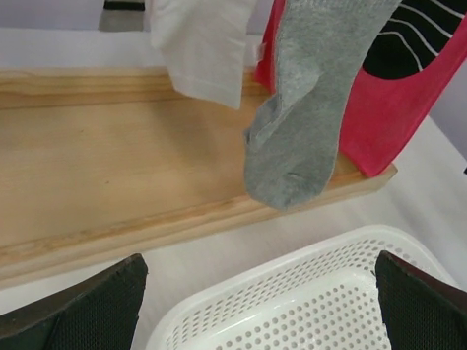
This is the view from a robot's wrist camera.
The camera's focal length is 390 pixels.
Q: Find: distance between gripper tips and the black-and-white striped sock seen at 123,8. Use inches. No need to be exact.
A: 16 in
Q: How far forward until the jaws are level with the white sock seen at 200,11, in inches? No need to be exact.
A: 9 in
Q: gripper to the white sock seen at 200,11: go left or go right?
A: Left
